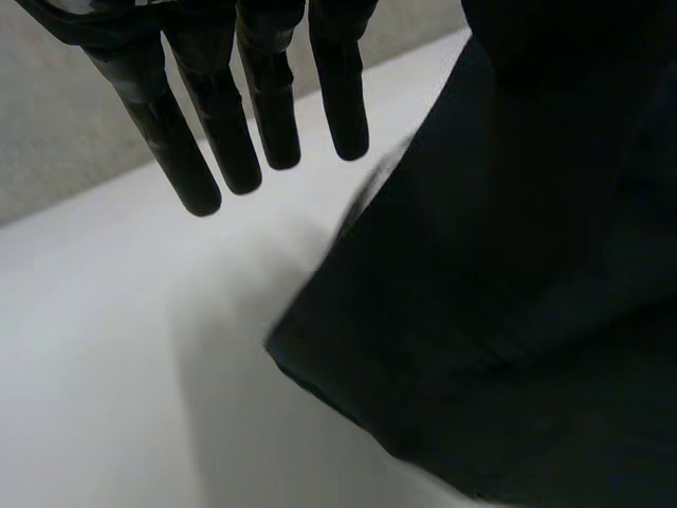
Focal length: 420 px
Checking: how far is the point at 306,213 from my camera right now (mm)? Use a full sentence. Answer: The point at 306,213 sits 347 mm from the camera.
What's the depth to the point at 58,473 (mm)? Use a full sentence. Answer: From the viewpoint of this photo, the point at 58,473 is 221 mm away.
Does the point at 102,458 sit beyond the 520 mm mark from the camera? Answer: Nope
Is the point at 219,364 nearer the camera than the point at 19,28 is? Answer: Yep
Between the point at 58,473 and the point at 19,28, how far is it (mm)? Use a full sentence. Answer: The point at 19,28 and the point at 58,473 are 436 mm apart.
How far from the point at 40,365 is the point at 417,31 (mm)? Use a full sentence. Answer: Going straight from the point at 417,31 to the point at 40,365 covers 607 mm.
Is the point at 417,31 nearer the camera than the point at 40,365, or is it the reverse? Use a full sentence. Answer: Looking at the point at 417,31 and the point at 40,365, the camera sits closer to the point at 40,365.
